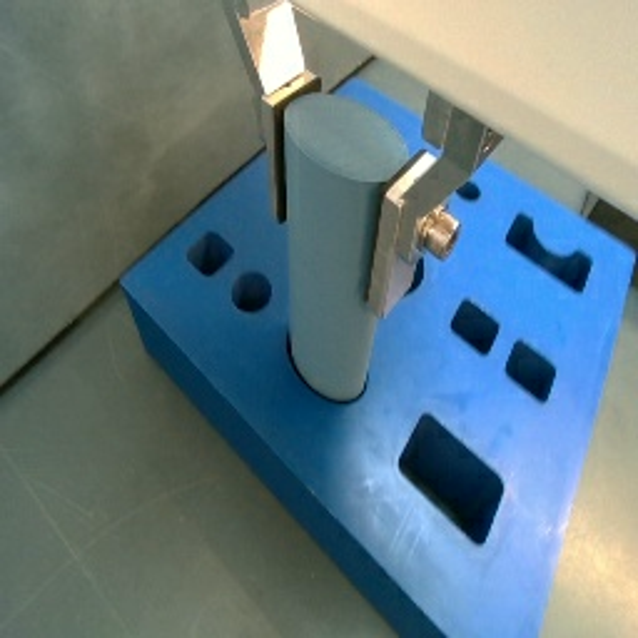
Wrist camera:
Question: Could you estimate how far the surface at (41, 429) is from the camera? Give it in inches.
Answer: approximately 8.8 in

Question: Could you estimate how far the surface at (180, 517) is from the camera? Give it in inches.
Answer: approximately 8.1 in

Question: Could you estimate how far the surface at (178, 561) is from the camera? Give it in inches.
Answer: approximately 7.7 in

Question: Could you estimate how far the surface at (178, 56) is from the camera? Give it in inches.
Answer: approximately 11.5 in

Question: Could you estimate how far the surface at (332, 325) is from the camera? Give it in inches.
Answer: approximately 6.0 in

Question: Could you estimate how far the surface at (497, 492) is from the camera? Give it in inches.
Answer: approximately 7.1 in

